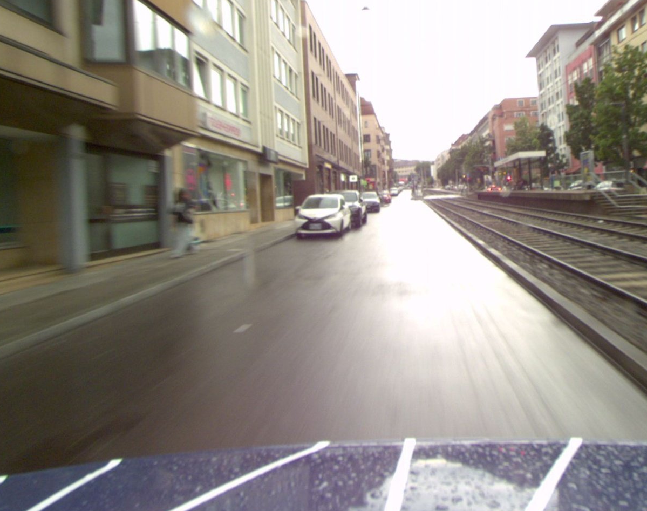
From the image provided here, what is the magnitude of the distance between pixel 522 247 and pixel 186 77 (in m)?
9.71

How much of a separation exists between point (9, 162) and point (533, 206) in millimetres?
29286

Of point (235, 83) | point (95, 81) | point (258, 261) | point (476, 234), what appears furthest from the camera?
point (235, 83)

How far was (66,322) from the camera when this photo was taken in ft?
23.5

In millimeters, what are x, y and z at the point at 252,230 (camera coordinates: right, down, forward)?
(-2597, -1060, 20247)

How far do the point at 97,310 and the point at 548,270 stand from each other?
24.2ft

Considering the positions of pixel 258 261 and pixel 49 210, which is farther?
pixel 258 261

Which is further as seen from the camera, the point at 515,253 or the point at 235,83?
the point at 235,83

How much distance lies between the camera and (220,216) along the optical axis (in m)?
17.1

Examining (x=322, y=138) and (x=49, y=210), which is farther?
(x=322, y=138)

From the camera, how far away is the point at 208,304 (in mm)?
8176

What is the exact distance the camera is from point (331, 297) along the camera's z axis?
8.00 meters

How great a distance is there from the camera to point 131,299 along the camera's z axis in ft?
27.3

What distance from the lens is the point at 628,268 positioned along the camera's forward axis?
28.3 feet

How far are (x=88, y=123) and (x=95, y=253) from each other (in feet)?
9.63

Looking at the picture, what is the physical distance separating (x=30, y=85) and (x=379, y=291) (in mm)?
5970

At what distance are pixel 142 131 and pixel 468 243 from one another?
8.77 m

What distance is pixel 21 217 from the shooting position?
10368mm

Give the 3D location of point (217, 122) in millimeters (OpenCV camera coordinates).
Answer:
(-3314, -4382, 16552)

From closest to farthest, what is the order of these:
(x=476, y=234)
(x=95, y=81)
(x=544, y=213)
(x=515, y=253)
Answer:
1. (x=95, y=81)
2. (x=515, y=253)
3. (x=476, y=234)
4. (x=544, y=213)

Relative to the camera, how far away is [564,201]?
25.2 m

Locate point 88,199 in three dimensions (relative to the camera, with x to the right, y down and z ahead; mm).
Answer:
(-4648, -1212, 11044)

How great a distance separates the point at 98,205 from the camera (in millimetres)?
11325
